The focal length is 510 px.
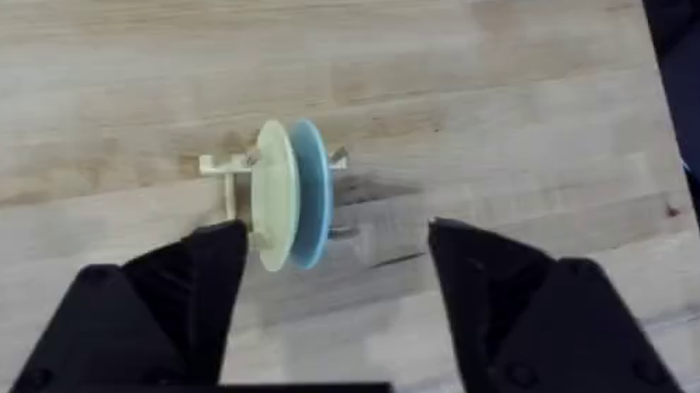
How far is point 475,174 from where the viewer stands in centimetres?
50.7

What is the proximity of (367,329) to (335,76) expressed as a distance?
0.771ft

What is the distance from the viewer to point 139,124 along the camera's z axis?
43.2cm

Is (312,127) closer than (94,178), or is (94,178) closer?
(312,127)

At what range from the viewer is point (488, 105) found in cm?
52.1

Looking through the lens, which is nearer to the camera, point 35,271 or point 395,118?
point 35,271

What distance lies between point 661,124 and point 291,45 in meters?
0.41

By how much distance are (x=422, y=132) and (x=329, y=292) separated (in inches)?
6.96

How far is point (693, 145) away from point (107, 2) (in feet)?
3.95

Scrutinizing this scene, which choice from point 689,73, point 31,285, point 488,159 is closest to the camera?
point 31,285

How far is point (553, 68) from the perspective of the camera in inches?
21.51

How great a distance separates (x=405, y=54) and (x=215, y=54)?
0.594ft

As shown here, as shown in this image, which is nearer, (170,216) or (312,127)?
(312,127)

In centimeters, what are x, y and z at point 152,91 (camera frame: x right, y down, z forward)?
(-17.1, -9.0, 43.8)

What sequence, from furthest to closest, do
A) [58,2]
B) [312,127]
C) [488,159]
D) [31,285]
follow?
[488,159] → [58,2] → [31,285] → [312,127]

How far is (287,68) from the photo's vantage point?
47.2 centimetres

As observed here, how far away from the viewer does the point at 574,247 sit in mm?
526

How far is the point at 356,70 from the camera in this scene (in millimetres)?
489

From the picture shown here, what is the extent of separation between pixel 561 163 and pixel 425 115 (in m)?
0.15

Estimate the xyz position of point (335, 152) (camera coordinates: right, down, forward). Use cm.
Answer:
(-1.4, -4.0, 46.5)

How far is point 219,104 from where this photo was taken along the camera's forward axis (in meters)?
0.45

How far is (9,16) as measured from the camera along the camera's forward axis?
41.5 centimetres

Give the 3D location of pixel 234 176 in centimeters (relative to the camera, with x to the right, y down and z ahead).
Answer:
(-10.0, -1.8, 44.1)
